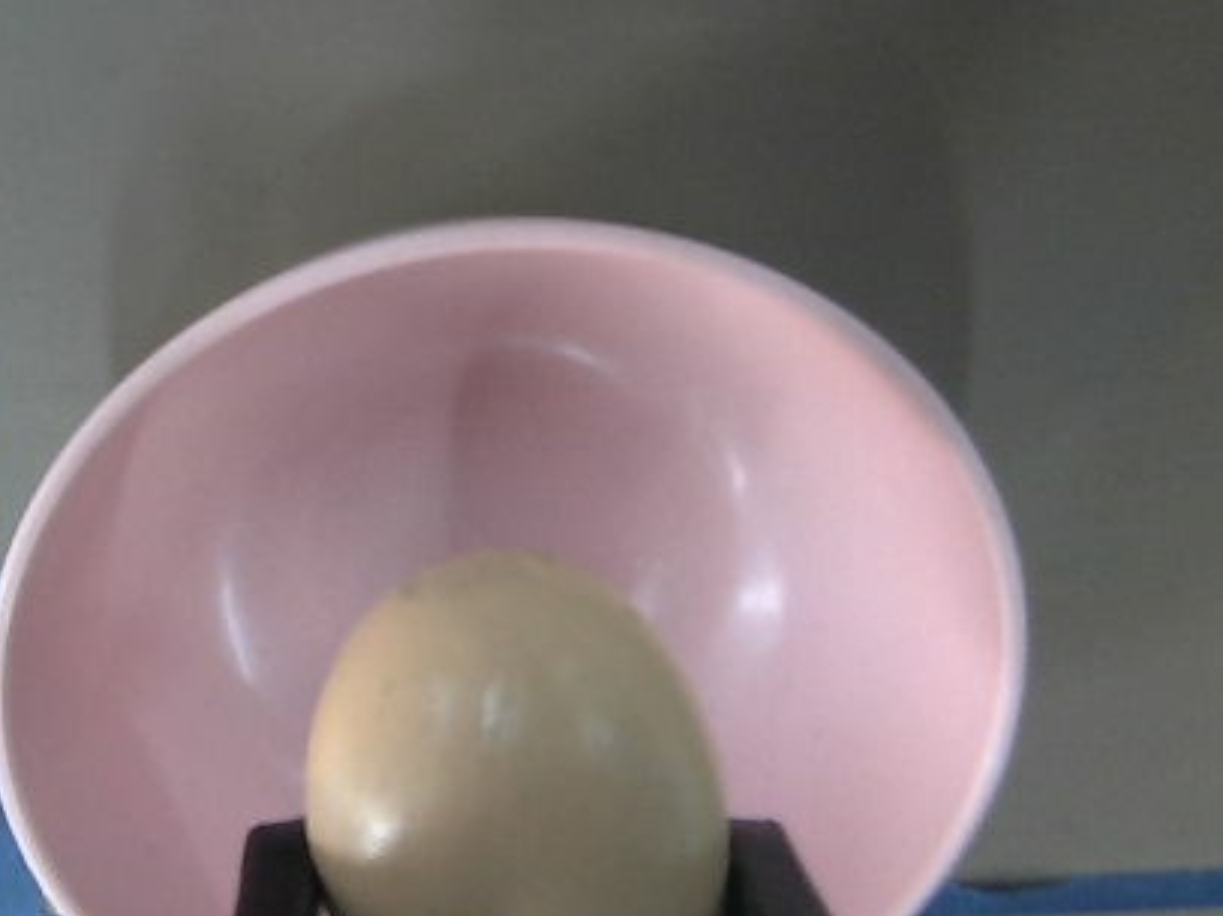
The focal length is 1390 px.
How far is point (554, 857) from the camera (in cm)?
13.4
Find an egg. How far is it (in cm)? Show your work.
Pixel: (512, 800)
Edges: (323, 878), (712, 765)
Apparent size = √((712 − 323)² + (878 − 765)²) = 405 px
True size ≈ 4.2 cm
Distance from the camera = focal length × true size / apparent size = 1390 × 4.2 / 405 = 14.4 cm
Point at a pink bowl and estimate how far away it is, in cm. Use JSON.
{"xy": [632, 403], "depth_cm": 21.2}
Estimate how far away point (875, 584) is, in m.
0.198
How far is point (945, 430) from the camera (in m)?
0.169
